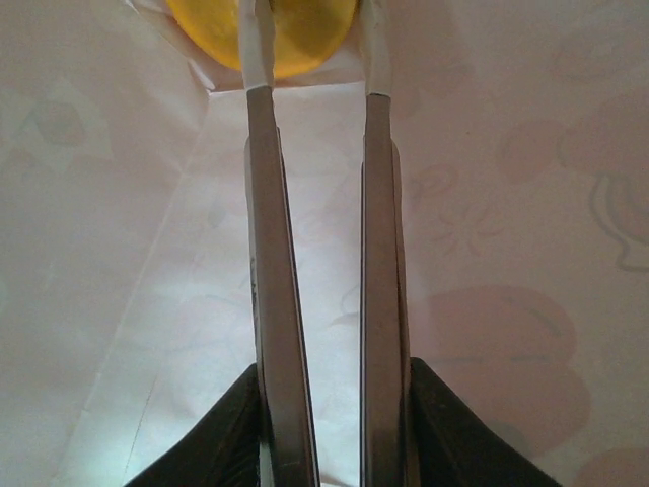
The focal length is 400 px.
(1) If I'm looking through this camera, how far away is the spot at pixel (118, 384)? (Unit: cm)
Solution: 25.7 cm
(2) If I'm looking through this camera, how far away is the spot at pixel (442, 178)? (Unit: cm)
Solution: 21.4 cm
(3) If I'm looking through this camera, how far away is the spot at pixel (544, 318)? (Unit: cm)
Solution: 20.5 cm
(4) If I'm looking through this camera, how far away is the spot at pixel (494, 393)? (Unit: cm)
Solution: 21.2 cm
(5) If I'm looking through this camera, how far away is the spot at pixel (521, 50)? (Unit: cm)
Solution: 20.4 cm
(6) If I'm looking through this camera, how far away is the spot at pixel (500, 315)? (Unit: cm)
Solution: 20.9 cm
